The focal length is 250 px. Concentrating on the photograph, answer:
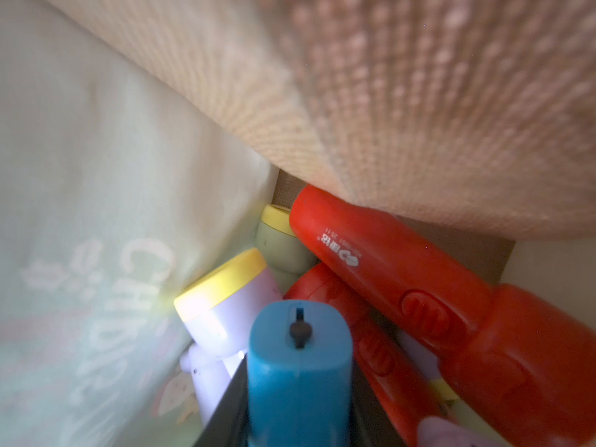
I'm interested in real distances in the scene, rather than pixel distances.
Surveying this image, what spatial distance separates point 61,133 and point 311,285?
0.105 m

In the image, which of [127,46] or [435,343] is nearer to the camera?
[127,46]

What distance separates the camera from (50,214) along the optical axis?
0.229 ft

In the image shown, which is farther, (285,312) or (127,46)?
(285,312)

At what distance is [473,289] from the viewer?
0.091 meters

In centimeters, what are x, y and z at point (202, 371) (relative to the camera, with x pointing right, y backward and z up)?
(-4.6, -12.0, -6.6)

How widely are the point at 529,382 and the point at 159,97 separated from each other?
14.2 cm

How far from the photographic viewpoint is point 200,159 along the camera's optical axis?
107mm

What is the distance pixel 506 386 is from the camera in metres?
0.077

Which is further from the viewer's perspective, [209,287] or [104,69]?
[209,287]

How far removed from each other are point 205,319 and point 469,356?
0.325 feet

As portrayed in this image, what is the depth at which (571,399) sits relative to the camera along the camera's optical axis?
0.069 metres

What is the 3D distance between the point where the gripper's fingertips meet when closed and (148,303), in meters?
0.069

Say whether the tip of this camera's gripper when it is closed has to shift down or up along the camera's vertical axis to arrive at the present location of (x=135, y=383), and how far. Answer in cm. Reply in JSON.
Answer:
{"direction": "down", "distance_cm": 2.0}

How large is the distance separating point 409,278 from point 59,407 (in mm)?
136

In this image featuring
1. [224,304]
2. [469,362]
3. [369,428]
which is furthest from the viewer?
[224,304]

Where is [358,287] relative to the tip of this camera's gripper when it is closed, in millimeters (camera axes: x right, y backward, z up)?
(26, -15, 24)

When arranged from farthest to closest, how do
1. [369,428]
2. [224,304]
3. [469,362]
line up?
[224,304]
[469,362]
[369,428]

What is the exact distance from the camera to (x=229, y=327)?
0.348ft

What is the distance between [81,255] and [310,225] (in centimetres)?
8.5

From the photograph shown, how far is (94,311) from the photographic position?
9.0cm

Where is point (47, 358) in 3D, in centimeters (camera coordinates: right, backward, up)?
(-8.2, -8.2, -4.1)

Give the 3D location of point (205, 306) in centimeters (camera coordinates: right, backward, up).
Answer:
(-3.9, -10.6, -3.2)

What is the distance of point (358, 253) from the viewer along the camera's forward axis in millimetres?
108

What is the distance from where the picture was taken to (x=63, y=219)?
73mm

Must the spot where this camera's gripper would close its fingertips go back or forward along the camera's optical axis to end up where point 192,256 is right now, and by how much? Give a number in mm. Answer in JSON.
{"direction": "forward", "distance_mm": 26}

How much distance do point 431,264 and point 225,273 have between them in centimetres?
8.4
